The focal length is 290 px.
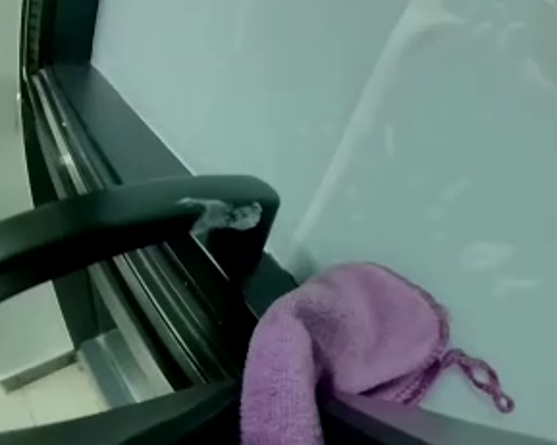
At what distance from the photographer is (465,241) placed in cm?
10.0

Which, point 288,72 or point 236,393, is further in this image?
point 288,72

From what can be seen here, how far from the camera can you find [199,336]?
12.2 cm

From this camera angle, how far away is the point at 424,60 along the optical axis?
0.315 ft

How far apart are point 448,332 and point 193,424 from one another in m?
0.114

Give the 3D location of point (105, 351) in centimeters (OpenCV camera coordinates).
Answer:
(-56.0, 40.4, 80.6)

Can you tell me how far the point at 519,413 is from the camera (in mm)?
99

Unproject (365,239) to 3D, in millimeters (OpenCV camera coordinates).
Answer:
(40, 8, 131)

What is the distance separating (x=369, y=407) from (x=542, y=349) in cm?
7.6

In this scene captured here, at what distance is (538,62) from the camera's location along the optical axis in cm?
6.9

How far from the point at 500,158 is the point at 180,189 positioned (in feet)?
0.352

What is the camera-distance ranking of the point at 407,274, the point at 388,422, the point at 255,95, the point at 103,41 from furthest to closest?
the point at 103,41
the point at 255,95
the point at 407,274
the point at 388,422

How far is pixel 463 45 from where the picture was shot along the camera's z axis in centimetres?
8.5

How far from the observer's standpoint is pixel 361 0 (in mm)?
106

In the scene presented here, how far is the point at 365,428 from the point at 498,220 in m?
0.084

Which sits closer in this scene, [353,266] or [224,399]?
[224,399]

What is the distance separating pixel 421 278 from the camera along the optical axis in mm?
115

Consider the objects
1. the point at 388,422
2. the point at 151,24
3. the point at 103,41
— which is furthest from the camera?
the point at 103,41

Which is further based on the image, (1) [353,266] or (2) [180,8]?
(2) [180,8]

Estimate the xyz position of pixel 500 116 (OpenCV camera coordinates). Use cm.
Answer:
(7.6, -3.8, 8.3)

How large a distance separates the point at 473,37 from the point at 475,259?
8.2 centimetres

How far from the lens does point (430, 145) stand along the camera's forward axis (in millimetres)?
102

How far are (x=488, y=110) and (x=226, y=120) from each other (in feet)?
0.476
